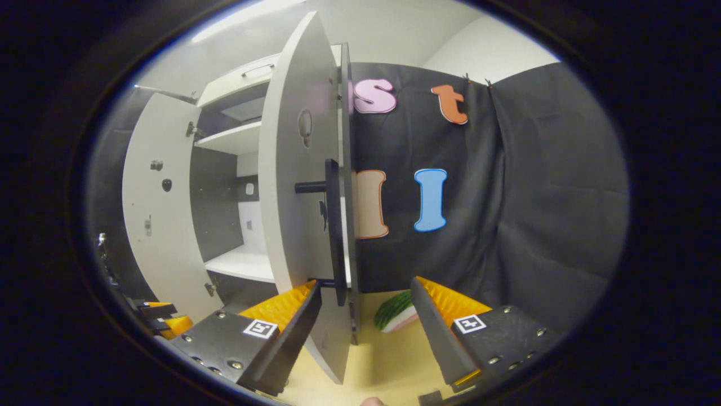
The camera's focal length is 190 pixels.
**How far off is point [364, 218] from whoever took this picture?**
Roughly 777 mm

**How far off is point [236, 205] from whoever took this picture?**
Roughly 658 mm

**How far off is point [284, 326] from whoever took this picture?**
Roughly 73 mm

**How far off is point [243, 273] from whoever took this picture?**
Roughly 402 mm

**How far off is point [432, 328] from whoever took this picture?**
Roughly 80 mm

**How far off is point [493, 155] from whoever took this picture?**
Roughly 674 mm

